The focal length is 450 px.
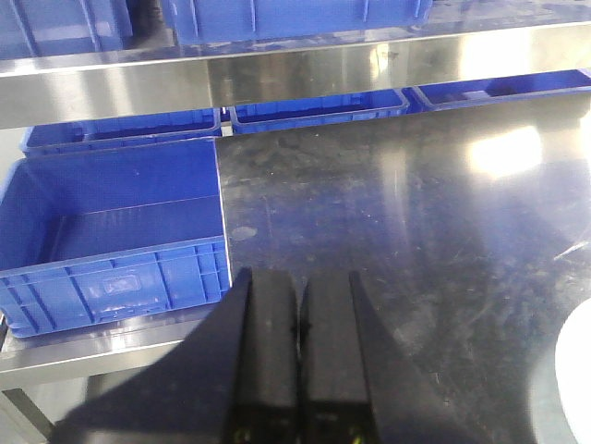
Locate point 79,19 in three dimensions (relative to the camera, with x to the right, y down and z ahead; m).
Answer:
(-0.214, -0.190, 0.484)

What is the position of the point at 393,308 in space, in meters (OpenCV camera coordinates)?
(0.084, 0.082, 0.356)

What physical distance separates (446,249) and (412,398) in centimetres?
35.0

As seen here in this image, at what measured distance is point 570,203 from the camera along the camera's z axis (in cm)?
44.6

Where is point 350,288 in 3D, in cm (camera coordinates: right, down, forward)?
(1.6, 2.1, 10.9)

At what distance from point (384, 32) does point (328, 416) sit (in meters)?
0.509

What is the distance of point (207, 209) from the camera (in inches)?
41.37

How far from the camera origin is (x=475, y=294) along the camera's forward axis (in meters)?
0.364

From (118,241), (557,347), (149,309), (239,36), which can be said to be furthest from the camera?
(118,241)

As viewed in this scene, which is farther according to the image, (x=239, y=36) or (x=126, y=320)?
(x=126, y=320)

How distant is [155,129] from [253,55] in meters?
0.708

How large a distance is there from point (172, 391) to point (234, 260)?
0.332 metres

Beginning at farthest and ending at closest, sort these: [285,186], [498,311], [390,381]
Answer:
[285,186] > [498,311] > [390,381]

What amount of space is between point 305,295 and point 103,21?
47.6 cm

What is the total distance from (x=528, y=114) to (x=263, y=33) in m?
0.337

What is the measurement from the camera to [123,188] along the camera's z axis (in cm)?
103.5

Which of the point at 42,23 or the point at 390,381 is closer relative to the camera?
the point at 390,381

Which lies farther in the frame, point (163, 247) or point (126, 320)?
point (126, 320)

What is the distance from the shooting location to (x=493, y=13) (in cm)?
56.6

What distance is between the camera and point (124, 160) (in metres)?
0.993

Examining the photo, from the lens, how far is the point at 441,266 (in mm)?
387

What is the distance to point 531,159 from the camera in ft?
1.646

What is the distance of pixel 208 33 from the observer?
52.4 cm
